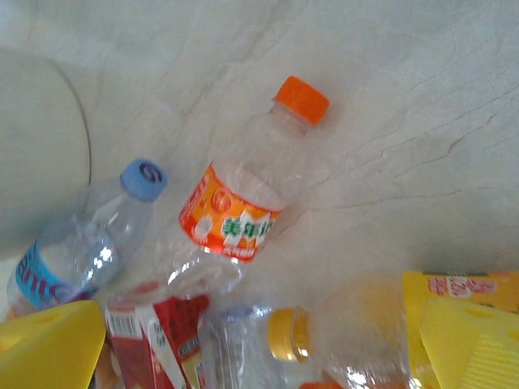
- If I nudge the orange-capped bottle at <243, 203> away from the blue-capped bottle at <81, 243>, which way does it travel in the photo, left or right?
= right
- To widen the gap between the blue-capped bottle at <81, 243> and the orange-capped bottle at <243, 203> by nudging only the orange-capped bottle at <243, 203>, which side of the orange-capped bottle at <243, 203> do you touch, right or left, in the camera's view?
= left
